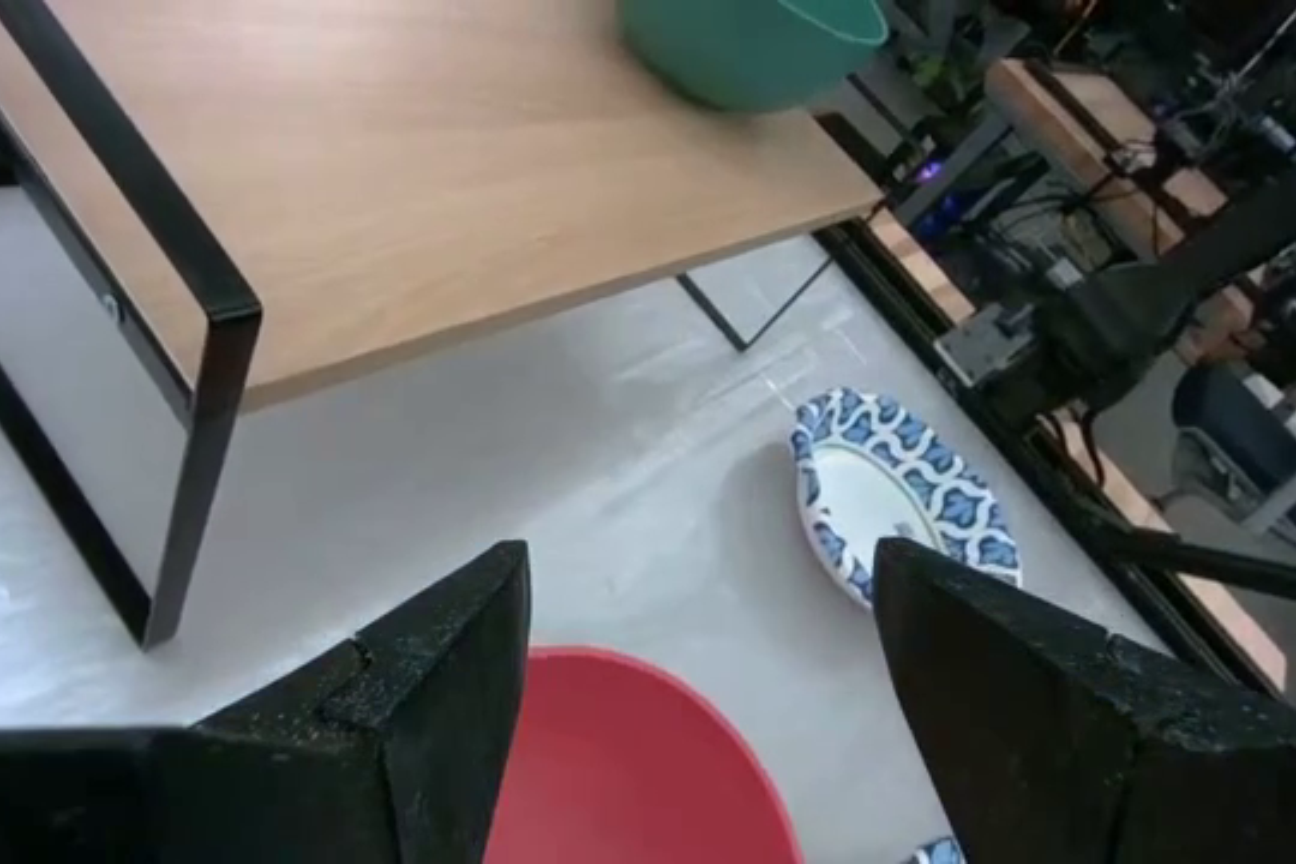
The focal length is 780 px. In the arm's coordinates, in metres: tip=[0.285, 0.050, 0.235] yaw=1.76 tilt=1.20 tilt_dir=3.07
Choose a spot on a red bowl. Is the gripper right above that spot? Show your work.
Red bowl: pixel (637, 769)
Spot straight below the gripper: below the picture
Offset right in the picture ≈ 0.095 m
Offset up in the picture ≈ 0.045 m
Picture right, in the arm's axes = (cos(yaw), sin(yaw)) = (cos(1.76), sin(1.76)) = (-0.188, 0.982)
Picture up, in the arm's axes = (-sin(yaw), cos(yaw)) = (-0.982, -0.188)
Move = offset right × picture right + offset up × picture up = 0.095 × (-0.188, 0.982) + 0.045 × (-0.982, -0.188) = (-0.062, 0.085) m
New position = tip + move = (0.285, 0.050) + (-0.062, 0.085) = (0.223, 0.135) m
Distance to move = √((-0.062)² + 0.085²) = 0.105 m
Lined up (within 0.02 m)? 0.105 ≥ 0.02, so no
